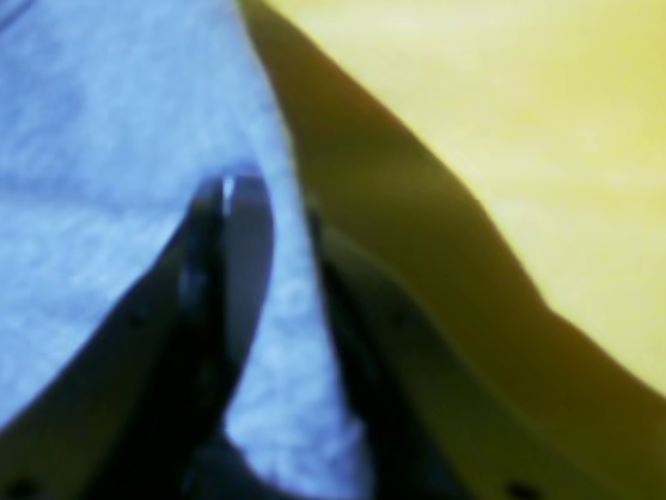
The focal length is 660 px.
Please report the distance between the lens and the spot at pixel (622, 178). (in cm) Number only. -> 15.1
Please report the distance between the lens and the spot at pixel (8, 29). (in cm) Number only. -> 17.9
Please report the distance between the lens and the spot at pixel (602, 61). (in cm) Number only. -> 15.6
